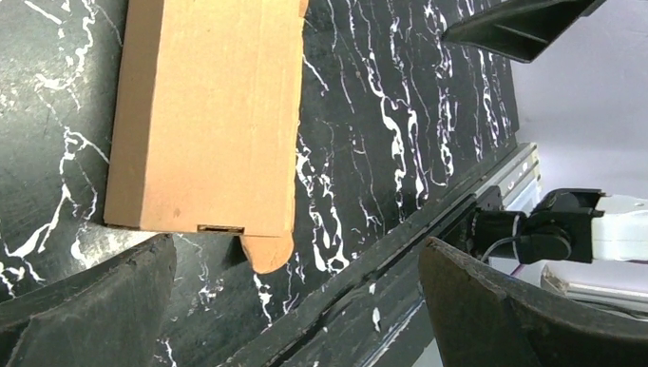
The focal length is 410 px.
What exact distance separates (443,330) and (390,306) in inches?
12.77

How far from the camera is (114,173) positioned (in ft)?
0.723

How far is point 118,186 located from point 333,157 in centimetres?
19.8

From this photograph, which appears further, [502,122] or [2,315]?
[502,122]

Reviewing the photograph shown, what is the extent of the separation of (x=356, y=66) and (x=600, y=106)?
494mm

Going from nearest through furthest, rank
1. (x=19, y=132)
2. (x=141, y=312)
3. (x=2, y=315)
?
1. (x=2, y=315)
2. (x=141, y=312)
3. (x=19, y=132)

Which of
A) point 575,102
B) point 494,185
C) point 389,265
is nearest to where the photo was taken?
point 389,265

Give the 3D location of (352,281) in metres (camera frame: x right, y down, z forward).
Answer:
(0.026, 0.094, 0.392)

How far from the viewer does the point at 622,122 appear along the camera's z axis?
664 mm

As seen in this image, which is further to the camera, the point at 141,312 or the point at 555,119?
the point at 555,119

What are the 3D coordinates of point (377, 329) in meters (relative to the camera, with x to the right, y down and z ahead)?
(0.054, 0.148, 0.417)

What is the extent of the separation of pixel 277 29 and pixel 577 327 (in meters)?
0.234

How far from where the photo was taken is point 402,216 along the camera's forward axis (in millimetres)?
451

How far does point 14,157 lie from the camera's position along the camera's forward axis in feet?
0.639

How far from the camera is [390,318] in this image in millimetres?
435

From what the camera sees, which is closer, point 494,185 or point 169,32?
point 169,32

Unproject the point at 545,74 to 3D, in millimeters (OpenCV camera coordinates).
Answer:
(371, -182, 707)

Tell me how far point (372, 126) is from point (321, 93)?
0.251ft

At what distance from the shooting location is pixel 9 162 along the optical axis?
0.193m

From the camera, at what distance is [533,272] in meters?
0.745

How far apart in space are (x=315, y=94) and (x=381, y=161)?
0.109m

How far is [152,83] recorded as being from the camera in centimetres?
19.9

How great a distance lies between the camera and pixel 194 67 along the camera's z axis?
21.3 cm
